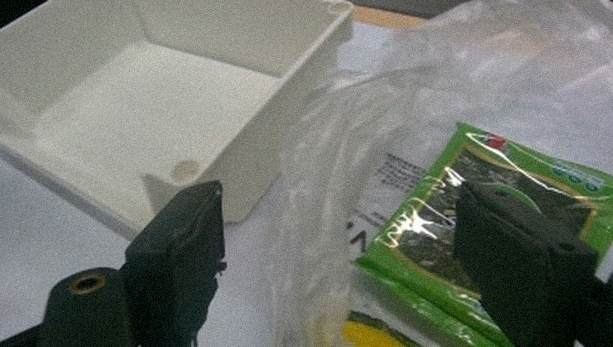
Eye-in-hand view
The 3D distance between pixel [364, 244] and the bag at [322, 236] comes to 3.5in.
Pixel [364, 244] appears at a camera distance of 9.4in.
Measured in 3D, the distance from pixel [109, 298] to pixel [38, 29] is 15.8in.
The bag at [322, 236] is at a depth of 6.2in.
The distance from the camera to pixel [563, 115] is 10.7in.
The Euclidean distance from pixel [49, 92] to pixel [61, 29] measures 2.5in.
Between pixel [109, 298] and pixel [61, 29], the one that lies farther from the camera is pixel [61, 29].
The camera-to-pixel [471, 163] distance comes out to 9.4in.
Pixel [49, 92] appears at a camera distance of 14.7in.
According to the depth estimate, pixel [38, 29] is 14.0in from the camera.
